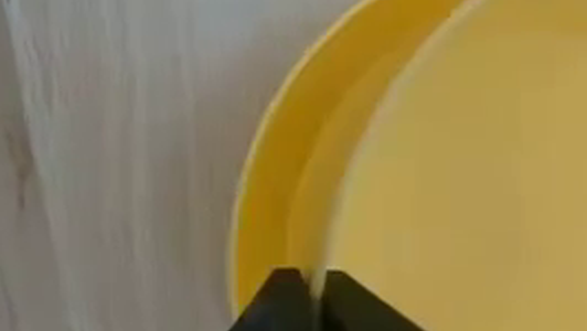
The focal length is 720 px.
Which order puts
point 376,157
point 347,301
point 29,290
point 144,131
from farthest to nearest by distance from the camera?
point 29,290 > point 144,131 > point 376,157 > point 347,301

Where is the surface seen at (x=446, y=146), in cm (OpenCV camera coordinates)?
(2.9, -0.4, 14.0)

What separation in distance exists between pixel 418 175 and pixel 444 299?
0.027 metres

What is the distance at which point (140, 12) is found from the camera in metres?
0.168

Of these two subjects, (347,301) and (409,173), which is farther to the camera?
(409,173)

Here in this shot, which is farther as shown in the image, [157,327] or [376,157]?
[157,327]

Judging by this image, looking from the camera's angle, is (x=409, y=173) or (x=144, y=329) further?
(x=144, y=329)

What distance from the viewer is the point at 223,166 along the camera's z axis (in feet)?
0.583

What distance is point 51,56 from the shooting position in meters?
0.163

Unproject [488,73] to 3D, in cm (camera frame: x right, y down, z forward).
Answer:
(3.7, -1.7, 13.9)

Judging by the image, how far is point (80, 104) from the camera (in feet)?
0.544

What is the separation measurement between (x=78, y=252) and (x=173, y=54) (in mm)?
53

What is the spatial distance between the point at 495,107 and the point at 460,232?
2.6 centimetres

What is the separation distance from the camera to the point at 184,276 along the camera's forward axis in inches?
7.01

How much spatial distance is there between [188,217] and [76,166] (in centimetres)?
3.0

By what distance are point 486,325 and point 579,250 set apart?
2.5 centimetres

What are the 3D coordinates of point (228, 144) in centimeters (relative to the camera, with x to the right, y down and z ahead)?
(-1.7, -0.5, 17.7)

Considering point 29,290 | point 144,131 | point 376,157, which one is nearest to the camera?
point 376,157

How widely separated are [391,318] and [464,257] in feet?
0.207

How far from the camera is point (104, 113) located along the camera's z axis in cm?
16.8

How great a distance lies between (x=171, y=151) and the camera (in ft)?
0.569

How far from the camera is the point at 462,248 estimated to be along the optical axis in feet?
0.477

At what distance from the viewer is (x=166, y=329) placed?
17.8 centimetres
